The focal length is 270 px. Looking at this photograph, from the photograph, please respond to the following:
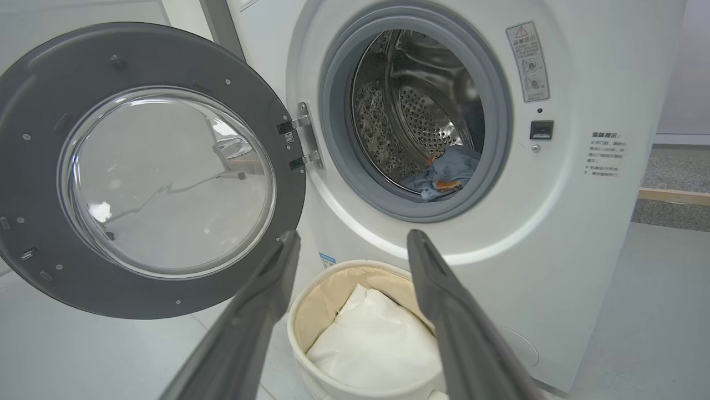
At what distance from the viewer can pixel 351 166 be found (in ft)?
1.73

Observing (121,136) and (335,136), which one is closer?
(121,136)

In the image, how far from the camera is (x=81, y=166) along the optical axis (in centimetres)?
33.8

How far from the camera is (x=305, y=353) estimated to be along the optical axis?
502 millimetres

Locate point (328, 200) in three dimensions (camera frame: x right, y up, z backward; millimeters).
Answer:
(-54, -8, -592)

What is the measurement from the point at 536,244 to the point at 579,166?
0.11m

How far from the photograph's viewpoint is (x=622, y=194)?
0.26 meters

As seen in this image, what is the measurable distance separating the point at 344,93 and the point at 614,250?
0.44 meters

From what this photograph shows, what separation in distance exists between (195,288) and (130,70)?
333mm

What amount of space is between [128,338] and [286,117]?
78.3cm

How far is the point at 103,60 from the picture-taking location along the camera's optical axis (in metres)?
0.33

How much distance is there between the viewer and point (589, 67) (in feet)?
0.76

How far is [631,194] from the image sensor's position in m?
0.25

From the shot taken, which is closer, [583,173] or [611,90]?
[611,90]

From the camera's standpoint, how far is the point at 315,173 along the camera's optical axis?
0.58 m

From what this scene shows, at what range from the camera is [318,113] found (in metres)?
0.50

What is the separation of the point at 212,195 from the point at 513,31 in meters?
0.46

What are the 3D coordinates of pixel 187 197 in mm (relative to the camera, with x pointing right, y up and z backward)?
(-257, -1, -423)

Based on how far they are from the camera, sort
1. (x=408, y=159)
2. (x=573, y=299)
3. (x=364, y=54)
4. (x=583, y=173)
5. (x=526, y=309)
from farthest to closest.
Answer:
(x=408, y=159), (x=364, y=54), (x=526, y=309), (x=573, y=299), (x=583, y=173)

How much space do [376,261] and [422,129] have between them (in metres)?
0.38

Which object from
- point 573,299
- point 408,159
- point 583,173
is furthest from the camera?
point 408,159

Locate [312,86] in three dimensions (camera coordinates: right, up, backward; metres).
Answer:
(-0.070, 0.192, -0.475)

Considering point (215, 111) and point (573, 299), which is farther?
point (215, 111)
